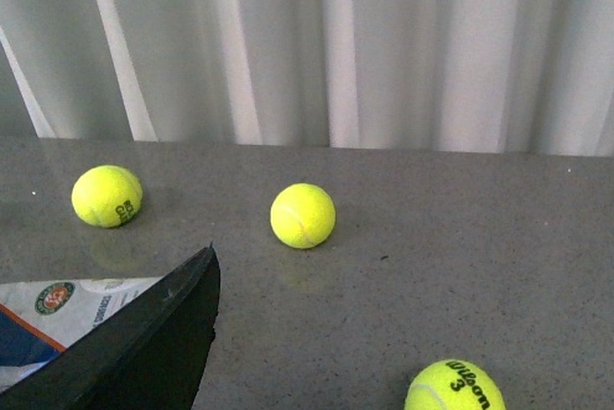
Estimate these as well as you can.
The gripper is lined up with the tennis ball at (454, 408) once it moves 0.041 meters right and 0.226 meters down.
